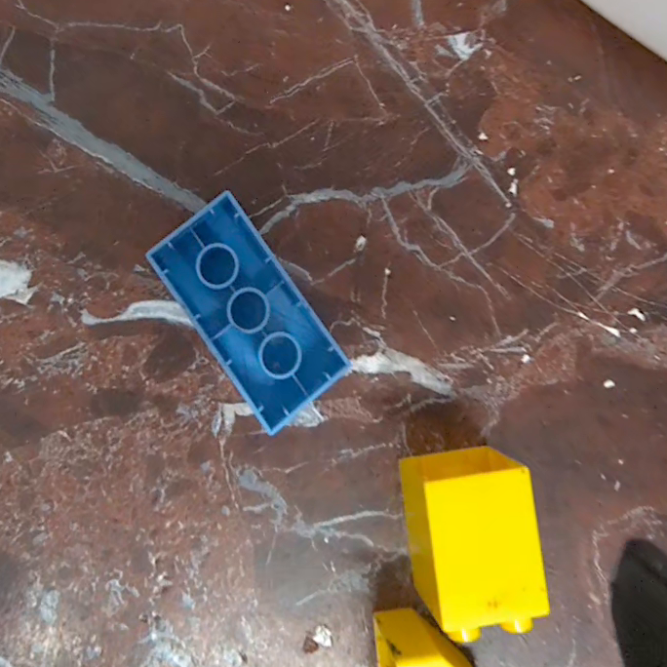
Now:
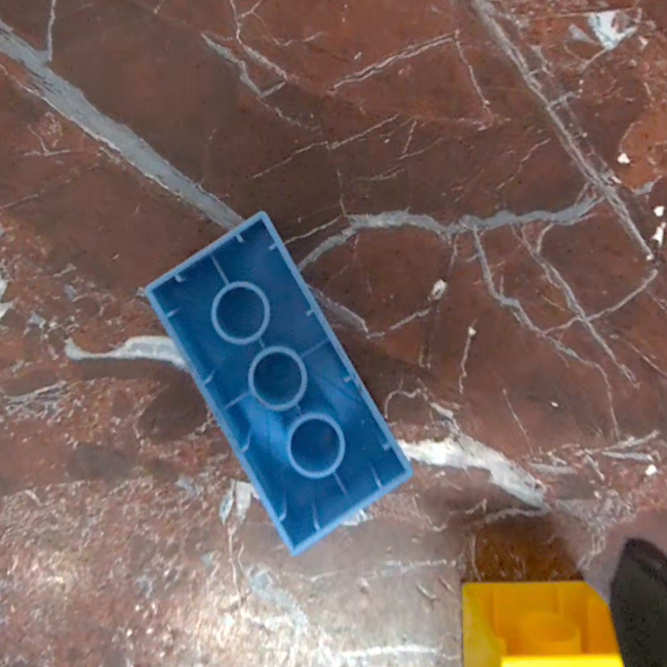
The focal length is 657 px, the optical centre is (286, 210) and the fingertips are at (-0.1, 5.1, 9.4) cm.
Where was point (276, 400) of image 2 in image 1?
[249, 326]
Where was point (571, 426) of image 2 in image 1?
[466, 333]
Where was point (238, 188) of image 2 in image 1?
[205, 183]
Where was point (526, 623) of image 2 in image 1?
[444, 468]
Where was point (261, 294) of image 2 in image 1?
[231, 251]
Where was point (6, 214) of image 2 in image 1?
[27, 219]
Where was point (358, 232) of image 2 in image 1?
[297, 207]
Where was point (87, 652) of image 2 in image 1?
[117, 552]
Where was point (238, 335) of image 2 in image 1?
[216, 283]
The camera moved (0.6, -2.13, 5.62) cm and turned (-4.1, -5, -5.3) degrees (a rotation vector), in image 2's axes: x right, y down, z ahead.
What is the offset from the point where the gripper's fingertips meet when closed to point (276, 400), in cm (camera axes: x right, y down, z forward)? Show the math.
Match in image 1: (249, 326)
Lens distortion: small
Without the rotation = (249, 326) rotated by (4.1, 5, 5.3) degrees = (298, 277)
Parallax in y = 277 - 400 = -123 px
Pixels from centre = 277 - 210 = 67 px
Depth = (focal length · move down - pixels from centre · move ahead) / parallax = (657 · (-2.13) - 67 · 5.62) / (-123) = (-1399.41 - 376.54) / (-123) = -1775.95 / (-123) = 14.4 cm
Right of the camera ≈ -0.2 cm
Down from the camera ≈ 3.9 cm
Offset = (right, down, depth) - fingertips = (-0.2, 3.9, 14.4) - (-0.1, 5.1, 9.4) = (-0.1, -1.2, 5.0) cm
Between the fingers? no
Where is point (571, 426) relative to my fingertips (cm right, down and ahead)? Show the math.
Match in image 1: (466, 333)
Lens distortion: small
Without the rotation = (466, 333) rotated by (4.1, 5, 5.3) degrees = (516, 307)
Parallax in y = 307 - 426 = -119 px
Pixels from centre = 307 - 210 = 97 px
Depth = (focal length · move down - pixels from centre · move ahead) / parallax = (657 · (-2.13) - 97 · 5.62) / (-119) = (-1399.41 - 545.14) / (-119) = -1944.55 / (-119) = 16.3 cm
Right of the camera ≈ 7.1 cm
Down from the camera ≈ 5.0 cm
Offset = (right, down, depth) - fingertips = (7.1, 5.0, 16.3) - (-0.1, 5.1, 9.4) = (7.2, -0.1, 6.9) cm
Between the fingers? no
